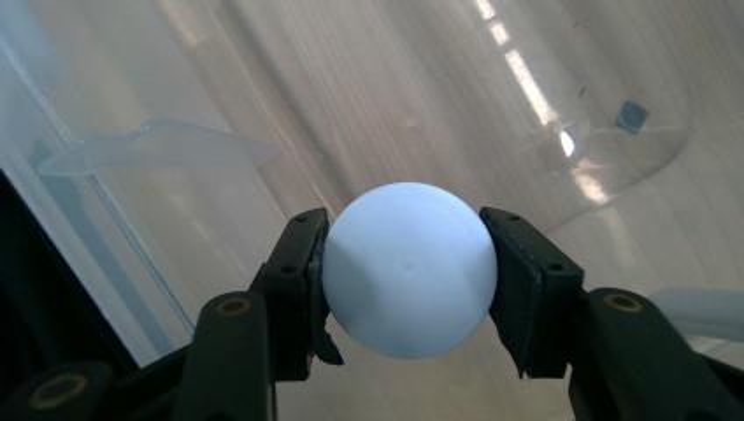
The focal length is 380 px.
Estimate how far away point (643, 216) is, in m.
0.163
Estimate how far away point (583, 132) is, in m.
0.160
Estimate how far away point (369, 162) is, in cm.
16.4
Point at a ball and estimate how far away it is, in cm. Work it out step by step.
Position in the image: (409, 256)
Edges: (409, 183), (409, 356)
Size in pixels = 356 - 183 = 173 px
Actual size ~ 3.7 cm
Distance from the camera = focal length * actual size / size in pixels = 380 * 3.7 / 173 = 8.1 cm
